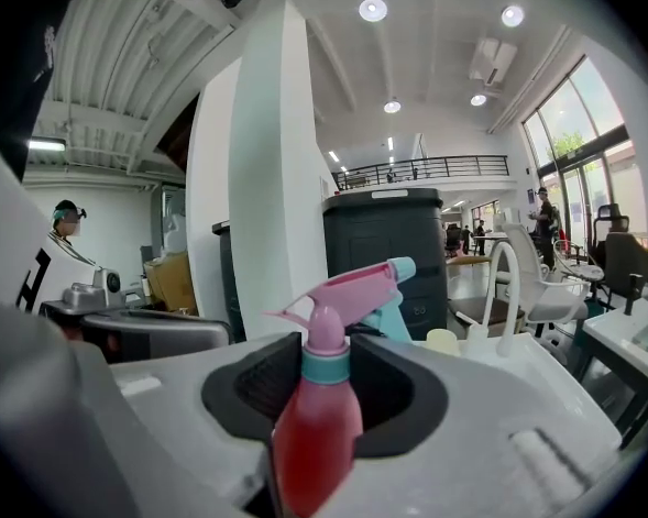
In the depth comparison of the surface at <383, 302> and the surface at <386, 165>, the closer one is the surface at <383, 302>.
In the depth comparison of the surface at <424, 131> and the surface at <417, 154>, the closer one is the surface at <424, 131>.
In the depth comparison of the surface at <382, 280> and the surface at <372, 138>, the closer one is the surface at <382, 280>.
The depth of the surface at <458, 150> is 4.07m.
